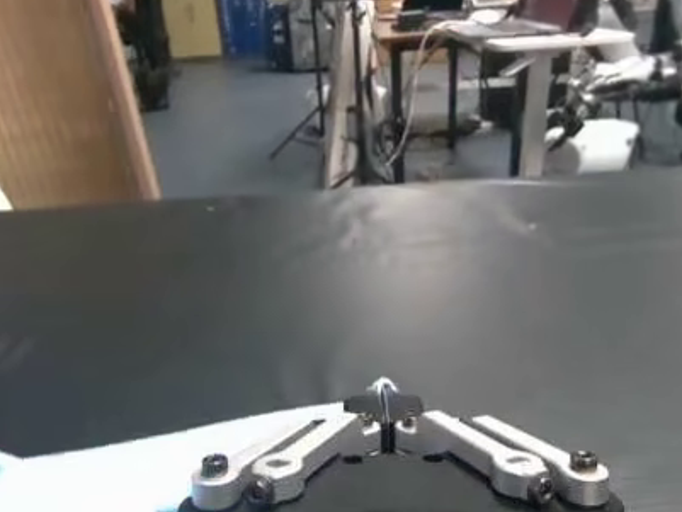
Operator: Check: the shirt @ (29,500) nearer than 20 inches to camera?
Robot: Yes.
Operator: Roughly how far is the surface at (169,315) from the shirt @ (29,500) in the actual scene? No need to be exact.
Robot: Approx. 6 inches.
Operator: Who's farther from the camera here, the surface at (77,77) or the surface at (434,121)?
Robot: The surface at (434,121).
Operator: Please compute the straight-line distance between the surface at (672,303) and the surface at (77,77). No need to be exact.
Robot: Approx. 73 inches.
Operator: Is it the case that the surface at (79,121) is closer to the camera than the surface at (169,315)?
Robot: No.
